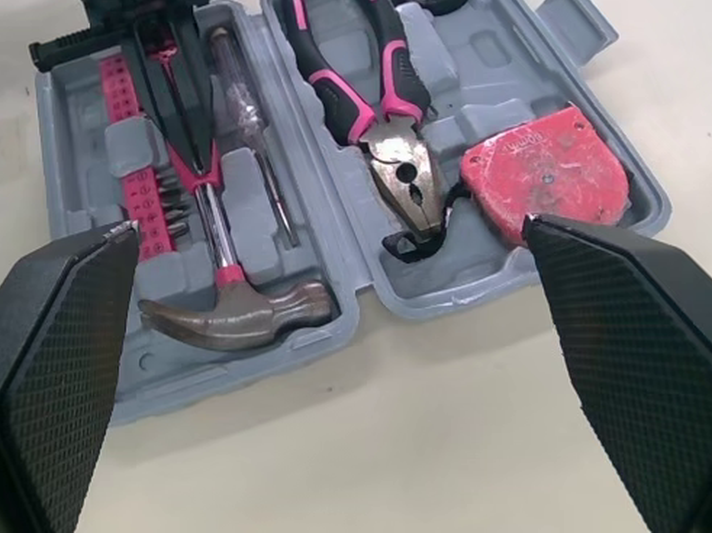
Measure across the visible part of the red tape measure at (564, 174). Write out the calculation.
Physical size ~ 5.8 cm
Opposite edges: (480, 207), (615, 155)
Size in pixels = sqrt((615 - 480)**2 + (207 - 155)**2) = 145 px
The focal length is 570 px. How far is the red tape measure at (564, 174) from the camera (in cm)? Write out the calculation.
Distance from the camera = focal length * physical size / size in pixels = 570 * 5.8 / 145 = 22.8 cm
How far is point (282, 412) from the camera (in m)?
0.218
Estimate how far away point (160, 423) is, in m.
0.223
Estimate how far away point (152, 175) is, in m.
0.261
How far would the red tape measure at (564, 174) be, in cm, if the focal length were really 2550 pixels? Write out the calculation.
Distance from the camera = focal length * physical size / size in pixels = 2550 * 5.8 / 145 = 102.0 cm
